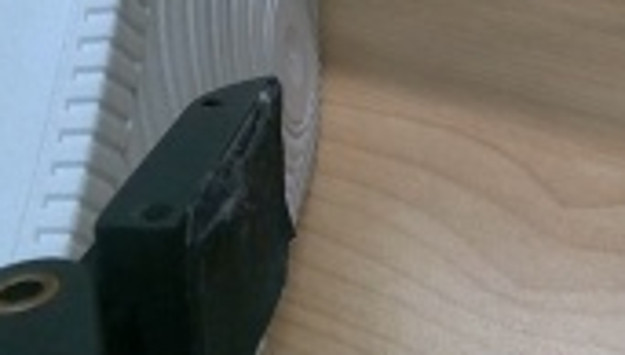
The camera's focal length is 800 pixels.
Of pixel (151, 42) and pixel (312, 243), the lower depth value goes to pixel (151, 42).
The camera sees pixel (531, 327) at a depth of 18.8 centimetres.
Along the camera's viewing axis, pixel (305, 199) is 22.5 centimetres out.
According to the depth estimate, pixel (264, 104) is 9.9 centimetres from the camera.
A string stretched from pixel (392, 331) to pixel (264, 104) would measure 11.3 centimetres.
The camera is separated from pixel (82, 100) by 13.0 centimetres.
